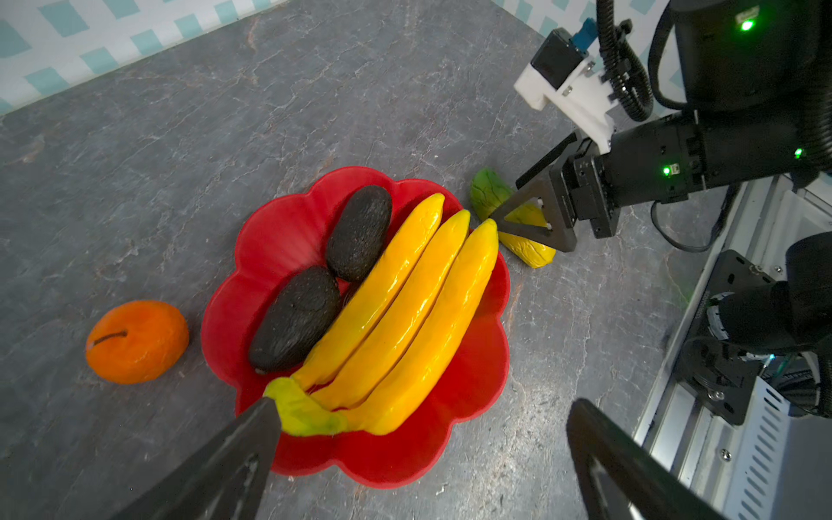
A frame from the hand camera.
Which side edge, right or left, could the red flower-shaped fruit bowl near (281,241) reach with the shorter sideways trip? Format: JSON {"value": "left"}
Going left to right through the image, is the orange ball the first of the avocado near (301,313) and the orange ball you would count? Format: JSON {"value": "yes"}
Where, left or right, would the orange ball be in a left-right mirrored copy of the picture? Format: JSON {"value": "right"}
